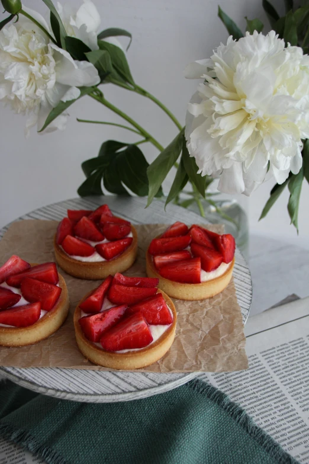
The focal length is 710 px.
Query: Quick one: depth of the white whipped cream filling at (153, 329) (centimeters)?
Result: 61cm, roughly.
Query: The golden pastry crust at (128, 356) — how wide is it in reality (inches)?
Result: Something like 3in.
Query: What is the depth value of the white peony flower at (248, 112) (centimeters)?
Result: Close to 57cm.
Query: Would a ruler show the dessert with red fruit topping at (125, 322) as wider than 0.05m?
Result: yes
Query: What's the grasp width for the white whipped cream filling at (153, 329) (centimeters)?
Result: That'd be about 7cm.
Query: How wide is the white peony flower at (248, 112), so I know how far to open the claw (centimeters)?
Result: My estimate is 13cm.
